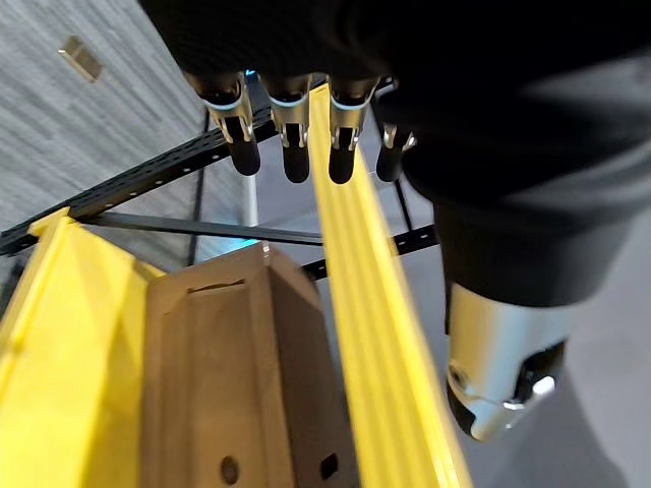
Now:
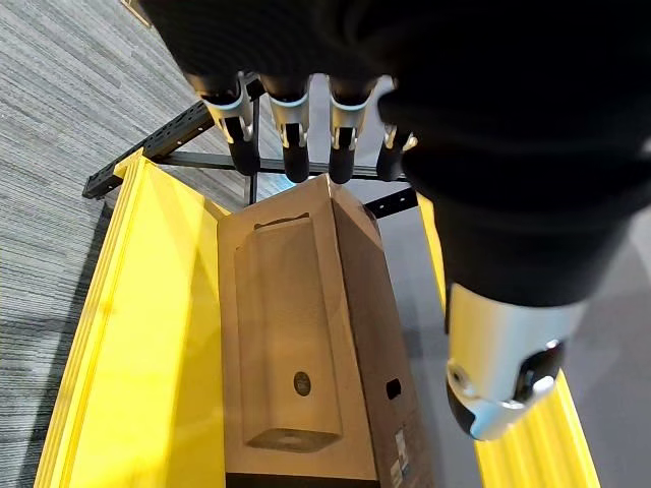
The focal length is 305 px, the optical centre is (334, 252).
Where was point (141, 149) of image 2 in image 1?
[66, 209]
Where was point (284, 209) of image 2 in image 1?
[219, 275]
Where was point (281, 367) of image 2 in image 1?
[206, 453]
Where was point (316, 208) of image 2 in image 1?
[253, 275]
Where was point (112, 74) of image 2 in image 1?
[44, 125]
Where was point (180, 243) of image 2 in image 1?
[99, 311]
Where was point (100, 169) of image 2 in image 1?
[16, 224]
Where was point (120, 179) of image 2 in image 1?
[36, 239]
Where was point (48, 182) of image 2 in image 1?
out of view
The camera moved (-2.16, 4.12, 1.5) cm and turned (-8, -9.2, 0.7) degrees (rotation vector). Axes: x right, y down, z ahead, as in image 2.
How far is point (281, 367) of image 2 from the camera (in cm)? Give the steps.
Same point in image 1: (206, 453)
Lens distortion: small
With the camera's turn undone = (206, 453) rotated by (8, 9.2, -0.7) degrees = (269, 390)
Parallax in y = 390 - 367 = 23 px
Pixels from centre = 390 - 252 = 138 px
Depth = (focal length × move down - pixels from centre × move ahead) / parallax = (305 × 4.12 - 138 × 1.5) / 23 = (1256.6 - 207) / 23 = 1049.6 / 23 = 45.6 cm
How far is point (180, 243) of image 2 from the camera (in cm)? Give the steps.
Same point in image 1: (99, 311)
Lens distortion: small
With the camera's turn undone = (99, 311) rotated by (8, 9.2, -0.7) degrees = (172, 266)
Parallax in y = 266 - 243 = 23 px
Pixels from centre = 266 - 252 = 14 px
Depth = (focal length × move down - pixels from centre × move ahead) / parallax = (305 × 4.12 - 14 × 1.5) / 23 = (1256.6 - 21) / 23 = 1235.6 / 23 = 53.7 cm
